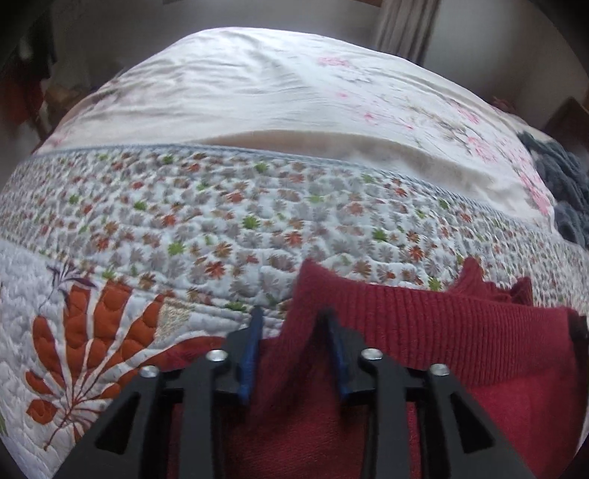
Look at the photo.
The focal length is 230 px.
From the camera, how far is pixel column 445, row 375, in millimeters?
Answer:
Maybe 57 millimeters.
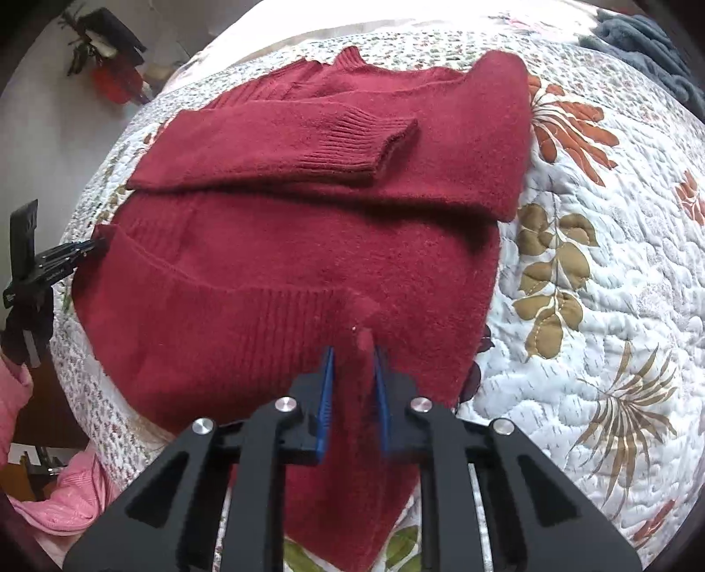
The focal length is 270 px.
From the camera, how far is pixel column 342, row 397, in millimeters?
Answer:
Maybe 117 millimeters.
